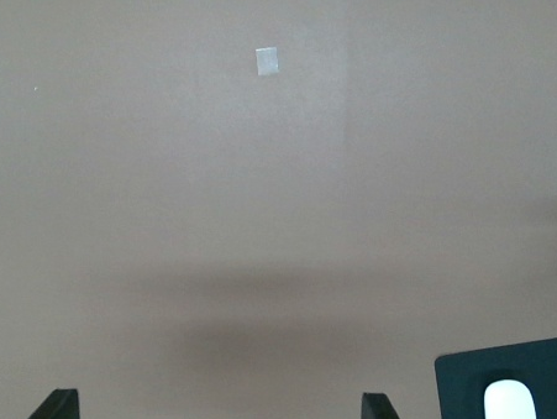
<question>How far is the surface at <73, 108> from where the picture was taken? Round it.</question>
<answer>0.56 m</answer>
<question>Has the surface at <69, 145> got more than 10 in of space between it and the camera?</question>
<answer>Yes</answer>
